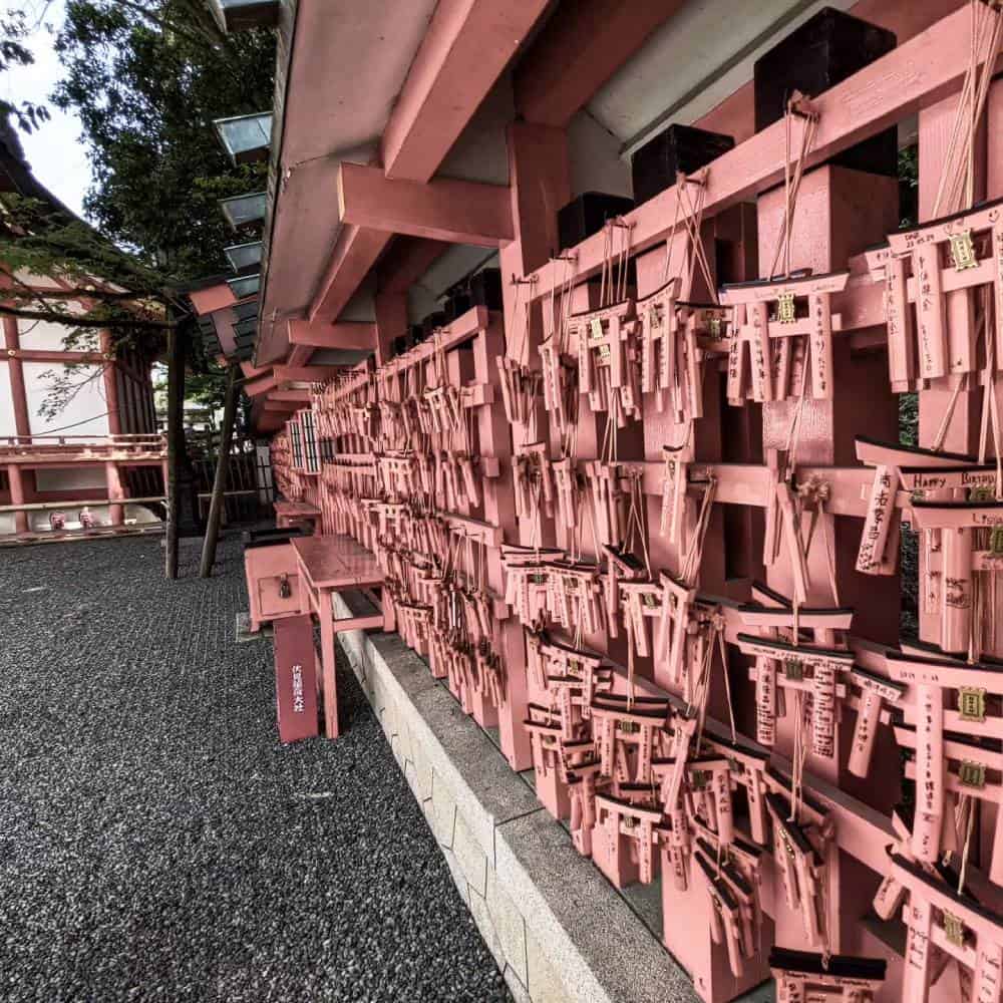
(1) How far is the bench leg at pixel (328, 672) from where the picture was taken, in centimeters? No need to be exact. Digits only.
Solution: 421
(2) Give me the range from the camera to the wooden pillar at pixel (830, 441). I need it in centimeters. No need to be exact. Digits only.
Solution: 146
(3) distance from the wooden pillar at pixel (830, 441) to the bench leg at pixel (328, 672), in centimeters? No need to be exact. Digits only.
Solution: 341
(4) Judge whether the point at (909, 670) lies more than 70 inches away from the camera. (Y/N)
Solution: N
